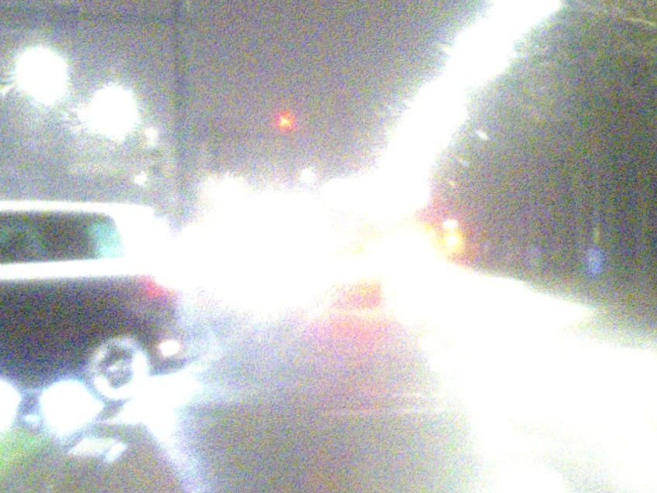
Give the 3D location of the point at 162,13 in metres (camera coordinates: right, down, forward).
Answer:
(-2.82, -3.95, 45.39)

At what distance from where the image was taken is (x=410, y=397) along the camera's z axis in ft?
85.6

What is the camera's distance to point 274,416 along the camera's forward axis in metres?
22.7

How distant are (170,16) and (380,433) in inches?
1004

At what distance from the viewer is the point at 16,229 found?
2362cm

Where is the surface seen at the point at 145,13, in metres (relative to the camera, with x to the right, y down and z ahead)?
(-3.11, -3.95, 45.44)

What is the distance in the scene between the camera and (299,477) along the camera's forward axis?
1752 cm

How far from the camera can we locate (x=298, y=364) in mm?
42348

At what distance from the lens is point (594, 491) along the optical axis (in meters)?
16.7

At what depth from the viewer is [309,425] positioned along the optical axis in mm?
21884

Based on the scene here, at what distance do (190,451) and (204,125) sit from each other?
26.1m

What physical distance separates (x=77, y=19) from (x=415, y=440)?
86.8 ft

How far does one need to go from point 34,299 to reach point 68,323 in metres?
0.39

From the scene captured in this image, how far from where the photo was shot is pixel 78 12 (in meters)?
45.7

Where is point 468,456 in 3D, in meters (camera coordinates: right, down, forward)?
(1.02, 1.51, 19.20)

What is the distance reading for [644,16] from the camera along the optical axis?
187 feet
